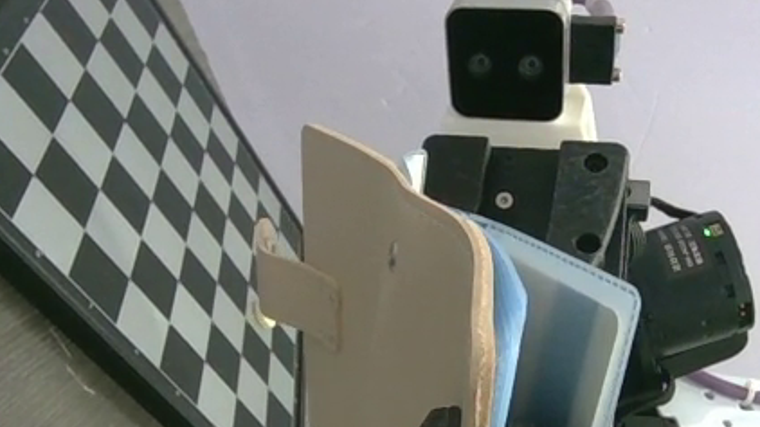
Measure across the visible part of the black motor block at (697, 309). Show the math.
Actual size ≈ 6.5 cm
Edge pixels: (671, 223), (714, 363)
Size in the image = √((714 - 671)² + (363 - 223)²) = 146 px
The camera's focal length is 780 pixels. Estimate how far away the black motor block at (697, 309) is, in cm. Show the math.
Distance from the camera = focal length × actual size / size in the image = 780 × 6.5 / 146 = 34.7 cm
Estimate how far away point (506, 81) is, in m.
0.277
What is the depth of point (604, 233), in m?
0.236
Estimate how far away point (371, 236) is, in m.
0.161
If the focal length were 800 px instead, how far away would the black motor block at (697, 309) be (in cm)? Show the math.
Distance from the camera = focal length × actual size / size in the image = 800 × 6.5 / 146 = 35.6 cm
